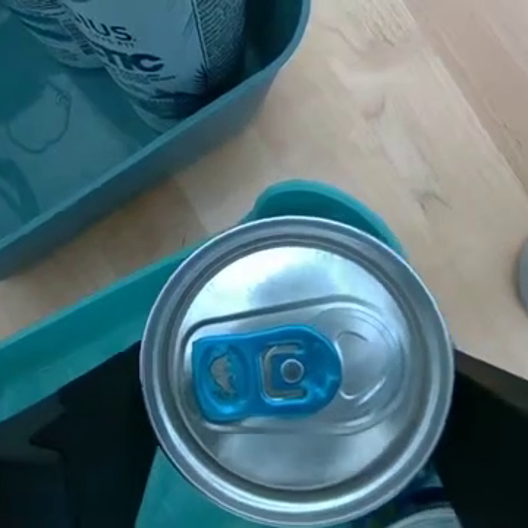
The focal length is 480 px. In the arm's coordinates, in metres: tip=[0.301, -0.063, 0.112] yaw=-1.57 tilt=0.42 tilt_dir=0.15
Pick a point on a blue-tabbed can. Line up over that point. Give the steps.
Blue-tabbed can: pixel (294, 374)
Where the gripper would land: (289, 348)
Error right in the picture ≈ 0.000 m
Error up in the picture ≈ -0.001 m
Picture right, in the arm's axes = (cos(yaw), sin(yaw)) = (cos(-1.57), sin(-1.57)) = (0.001, -1.000)
Picture up, in the arm's axes = (-sin(yaw), cos(yaw)) = (1.000, 0.001)
Move = error right * picture right + error up * picture up = 0.000 * (0.001, -1.000) + (-0.001) * (1.000, 0.001) = (-0.001, 0.000) m
New position = tip + move = (0.301, -0.063) + (-0.001, 0.000) = (0.300, -0.063) m
Distance to move = sqrt((-0.001)^2 + 0.000^2) = 0.001 m
Already lined up (within 0.02 m)? 0.001 < 0.02, so yes
